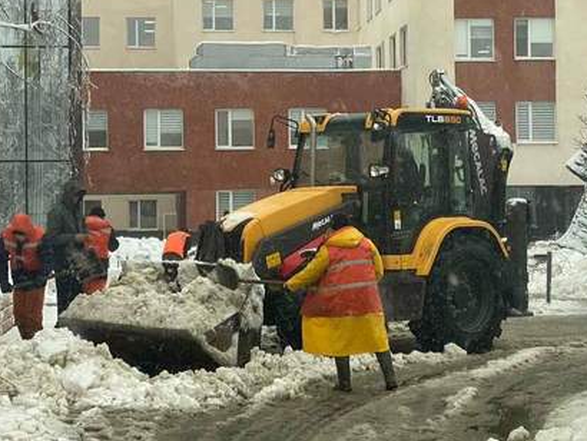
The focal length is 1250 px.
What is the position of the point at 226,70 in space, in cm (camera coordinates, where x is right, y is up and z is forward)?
(-234, 525, 4368)

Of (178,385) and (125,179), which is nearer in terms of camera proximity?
(178,385)

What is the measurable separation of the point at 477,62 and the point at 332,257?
3295cm

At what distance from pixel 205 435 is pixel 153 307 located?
106 inches

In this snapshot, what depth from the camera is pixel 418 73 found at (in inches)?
1680

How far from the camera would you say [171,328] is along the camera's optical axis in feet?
38.4

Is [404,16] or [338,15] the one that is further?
[338,15]

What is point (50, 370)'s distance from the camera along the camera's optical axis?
1117 cm

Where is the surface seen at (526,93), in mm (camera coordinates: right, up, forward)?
(8077, 4402, 43446)

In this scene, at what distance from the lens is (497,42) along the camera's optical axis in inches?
1707

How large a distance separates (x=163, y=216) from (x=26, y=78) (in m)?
34.2

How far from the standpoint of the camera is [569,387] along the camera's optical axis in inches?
466

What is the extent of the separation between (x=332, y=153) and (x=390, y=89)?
1164 inches

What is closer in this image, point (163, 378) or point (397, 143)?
point (163, 378)

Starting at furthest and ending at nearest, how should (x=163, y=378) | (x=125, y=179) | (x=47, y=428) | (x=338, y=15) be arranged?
(x=338, y=15), (x=125, y=179), (x=163, y=378), (x=47, y=428)

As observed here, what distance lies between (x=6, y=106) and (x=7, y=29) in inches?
40.3

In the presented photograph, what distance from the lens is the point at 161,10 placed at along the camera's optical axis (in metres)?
59.0

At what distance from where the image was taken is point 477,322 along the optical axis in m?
14.6

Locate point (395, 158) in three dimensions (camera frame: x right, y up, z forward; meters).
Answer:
(1.15, 0.70, 14.08)

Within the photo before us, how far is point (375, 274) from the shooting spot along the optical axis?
11.7 meters

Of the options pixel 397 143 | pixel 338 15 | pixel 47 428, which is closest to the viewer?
pixel 47 428

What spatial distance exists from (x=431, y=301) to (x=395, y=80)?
3037cm

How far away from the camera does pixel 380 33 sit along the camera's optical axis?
49454 millimetres
